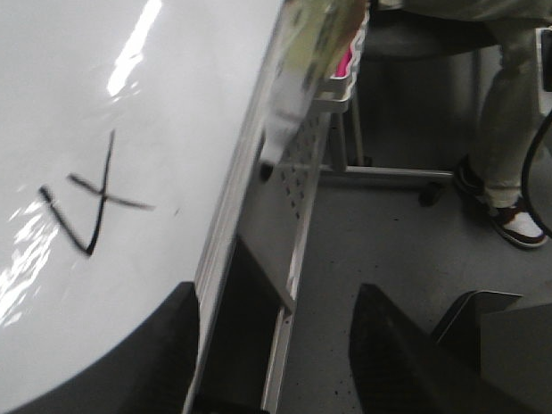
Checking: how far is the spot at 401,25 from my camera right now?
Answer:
32.2 in.
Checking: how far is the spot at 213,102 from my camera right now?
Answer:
13.0 in.
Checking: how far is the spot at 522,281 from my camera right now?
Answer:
41.3 in.
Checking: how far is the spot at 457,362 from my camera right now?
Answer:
3.2 in.
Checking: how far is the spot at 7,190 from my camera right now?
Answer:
9.3 in.
